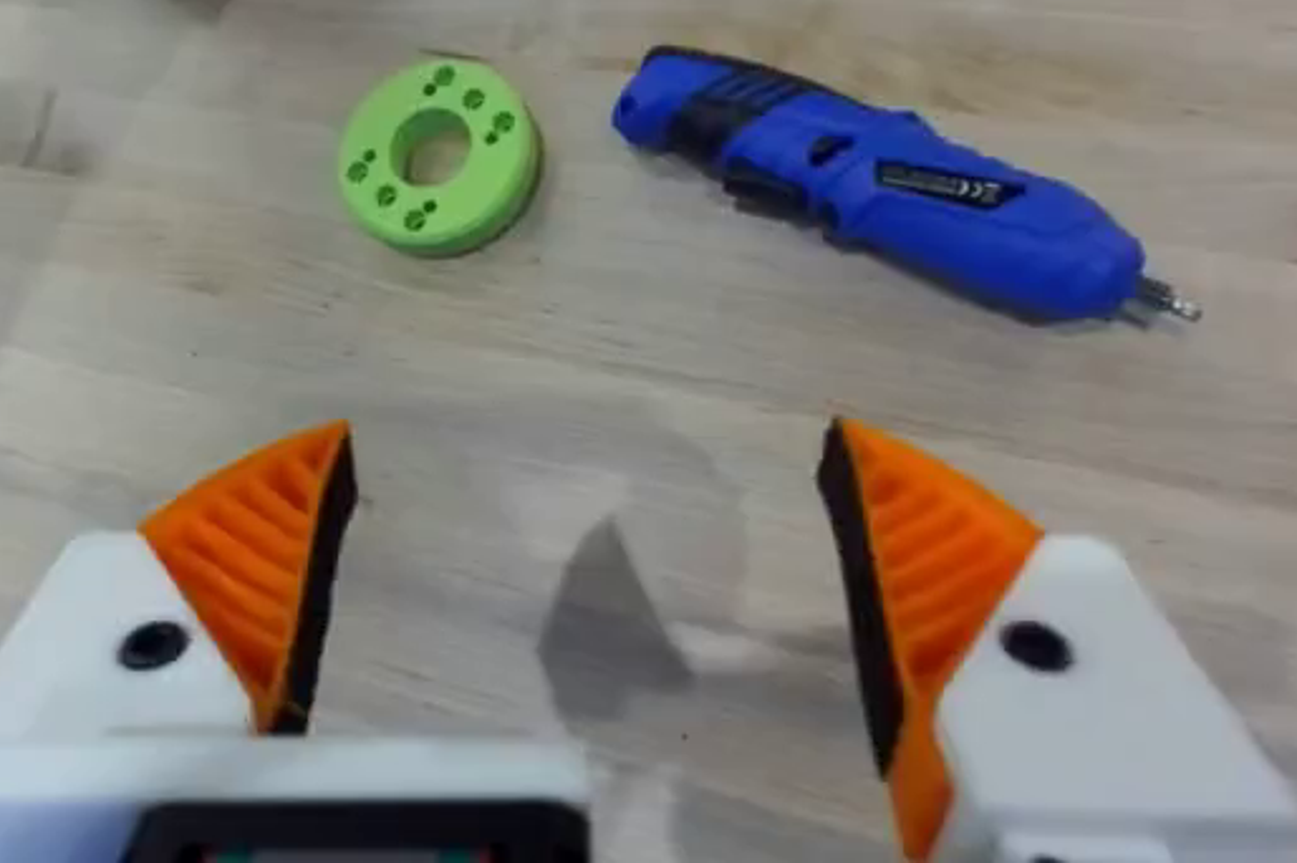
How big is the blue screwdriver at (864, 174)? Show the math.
Real span ~ 23.0 cm
Edge pixels: (632, 83), (1198, 305)
Span in pixels = sqrt((1198 - 632)**2 + (305 - 83)**2) = 608 px
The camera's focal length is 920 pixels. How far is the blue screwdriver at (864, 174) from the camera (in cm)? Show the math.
Depth = focal length * real span / span in pixels = 920 * 23.0 / 608 = 34.8 cm
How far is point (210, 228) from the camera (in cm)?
44.4
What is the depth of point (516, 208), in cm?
40.5
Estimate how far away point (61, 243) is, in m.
0.461
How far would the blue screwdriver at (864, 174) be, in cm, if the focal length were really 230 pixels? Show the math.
Depth = focal length * real span / span in pixels = 230 * 23.0 / 608 = 8.7 cm
